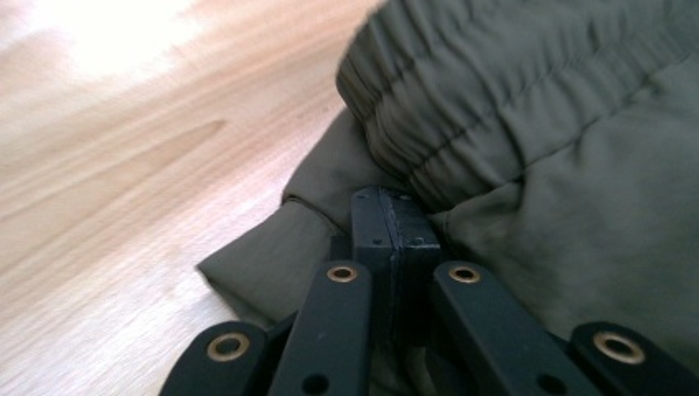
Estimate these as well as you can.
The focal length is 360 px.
Operator: Distance between point (223, 48) and point (84, 358) please
(Unit: inches) Roughly is fine.
Robot: approximately 5 inches
Operator: Distance between point (180, 203) and point (470, 147) please
(Unit: inches) Roughly is fine.
Robot: approximately 4 inches
Operator: Distance between point (66, 80) and point (55, 269) please
(Unit: inches) Roughly is fine.
Robot: approximately 3 inches
Operator: How far is point (66, 80) from me, looking through this camera? (Unit: inches) Roughly is fine.
Robot: approximately 5 inches
